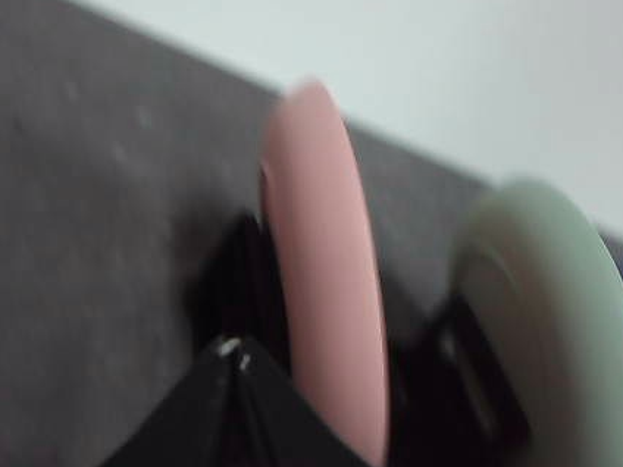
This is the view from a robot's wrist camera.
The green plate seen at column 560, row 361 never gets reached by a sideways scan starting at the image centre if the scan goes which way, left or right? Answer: Left.
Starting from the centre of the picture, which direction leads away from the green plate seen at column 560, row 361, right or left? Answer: Left.
